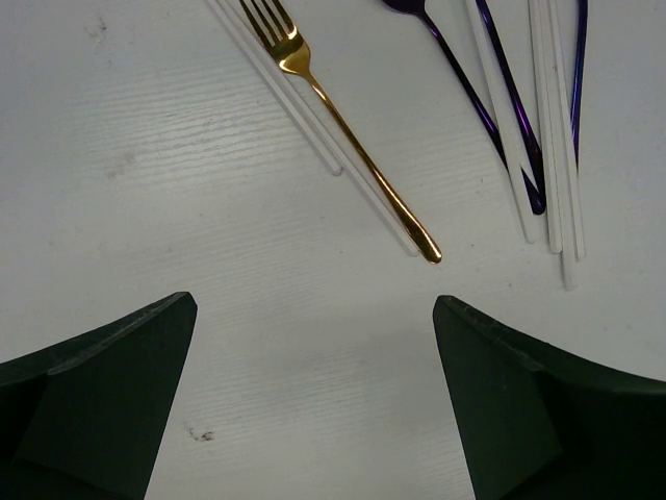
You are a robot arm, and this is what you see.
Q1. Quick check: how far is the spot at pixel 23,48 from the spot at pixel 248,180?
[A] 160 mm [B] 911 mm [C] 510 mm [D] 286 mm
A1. [A] 160 mm

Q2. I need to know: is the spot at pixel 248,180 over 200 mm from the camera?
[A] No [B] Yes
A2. [B] Yes

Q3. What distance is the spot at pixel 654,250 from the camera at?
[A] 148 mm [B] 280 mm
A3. [B] 280 mm

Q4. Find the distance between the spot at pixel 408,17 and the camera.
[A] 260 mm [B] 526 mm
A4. [A] 260 mm

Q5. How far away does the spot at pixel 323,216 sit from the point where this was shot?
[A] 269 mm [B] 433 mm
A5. [A] 269 mm

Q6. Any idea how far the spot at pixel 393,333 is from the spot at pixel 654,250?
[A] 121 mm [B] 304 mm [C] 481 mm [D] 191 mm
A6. [D] 191 mm

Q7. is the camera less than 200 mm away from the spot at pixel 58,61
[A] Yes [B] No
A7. [B] No

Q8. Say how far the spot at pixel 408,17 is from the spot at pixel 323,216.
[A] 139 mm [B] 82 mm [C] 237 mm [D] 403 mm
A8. [A] 139 mm

